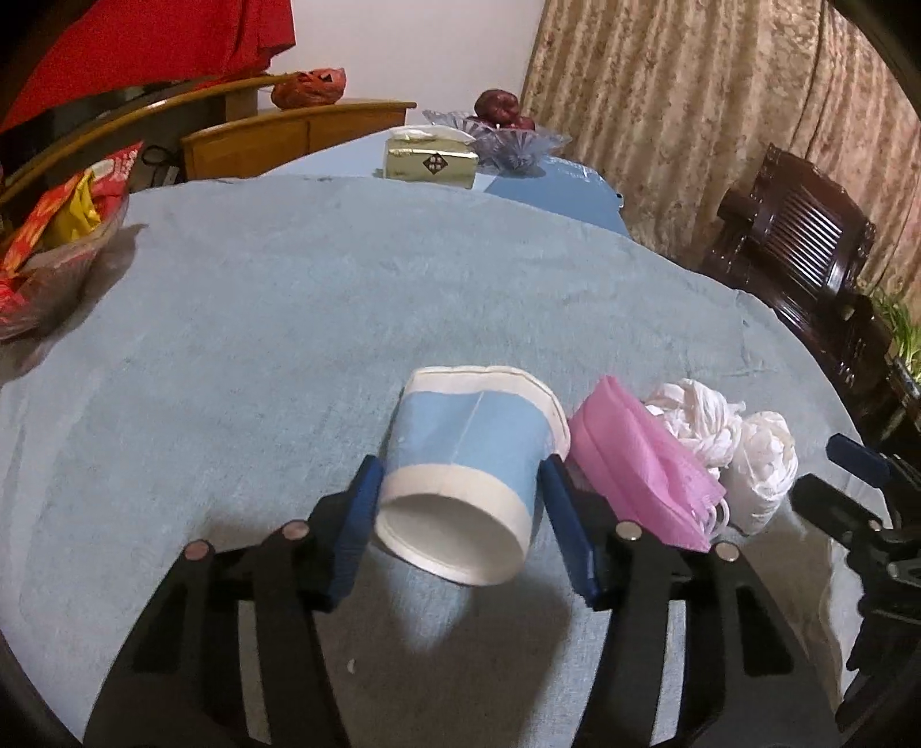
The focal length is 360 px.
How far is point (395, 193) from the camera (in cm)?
34.8
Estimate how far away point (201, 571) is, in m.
0.053
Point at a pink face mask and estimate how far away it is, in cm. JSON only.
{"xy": [650, 479], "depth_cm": 11.6}
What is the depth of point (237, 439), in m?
0.139
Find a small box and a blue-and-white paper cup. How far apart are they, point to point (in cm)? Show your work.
Small box: pixel (439, 154), depth ≈ 37.6 cm
Blue-and-white paper cup: pixel (471, 437), depth ≈ 11.2 cm
Difference in the image plane ≈ 29.8 cm
Depth difference = 37.6 - 11.2 = 26.4 cm
Straight-line distance = sqrt(difference in the image plane^2 + depth difference^2) = sqrt(29.8^2 + 26.4^2) = 39.8 cm
